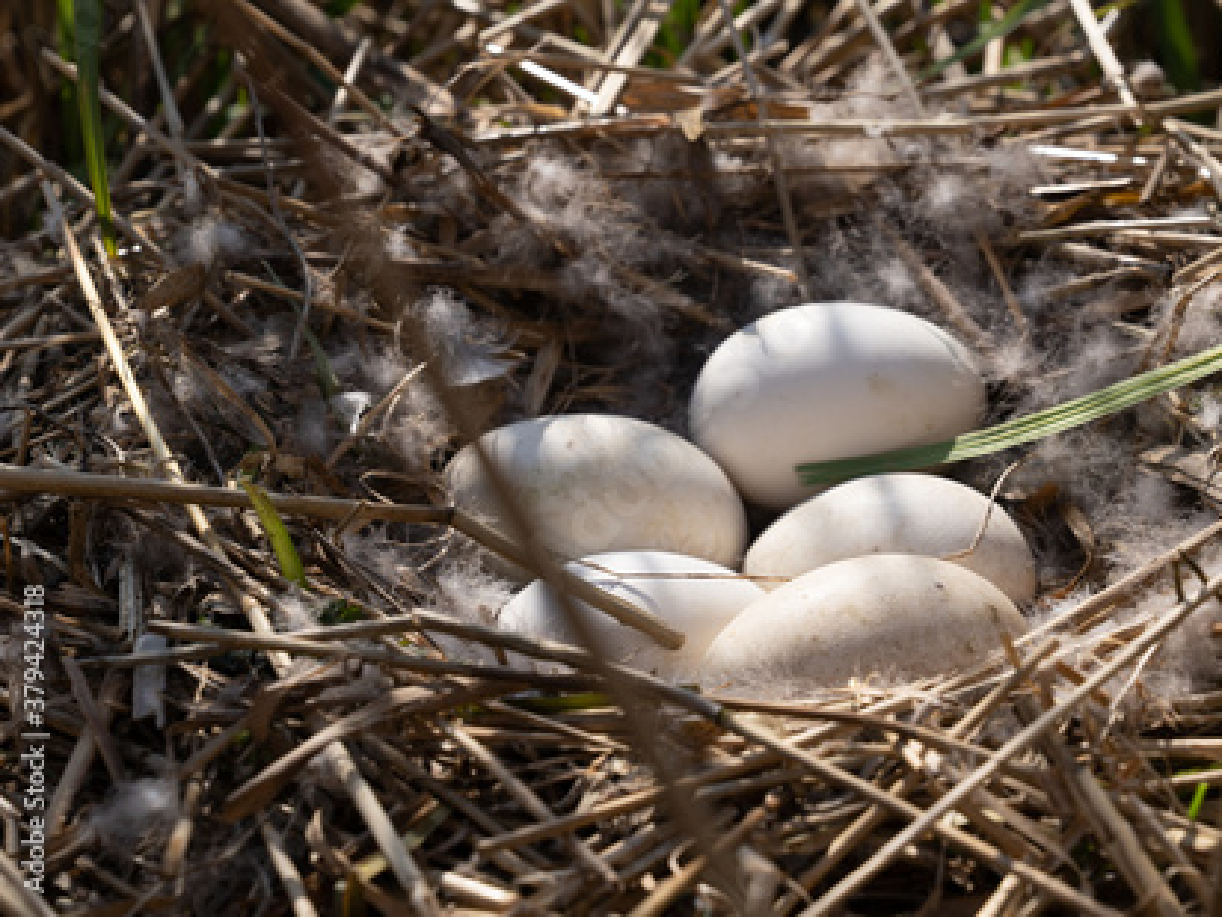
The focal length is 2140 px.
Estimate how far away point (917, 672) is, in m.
0.61
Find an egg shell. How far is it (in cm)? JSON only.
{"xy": [861, 624], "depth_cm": 61.4}
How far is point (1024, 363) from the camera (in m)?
0.77
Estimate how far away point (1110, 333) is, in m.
0.78
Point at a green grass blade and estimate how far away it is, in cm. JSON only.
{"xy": [277, 532], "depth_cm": 61.6}
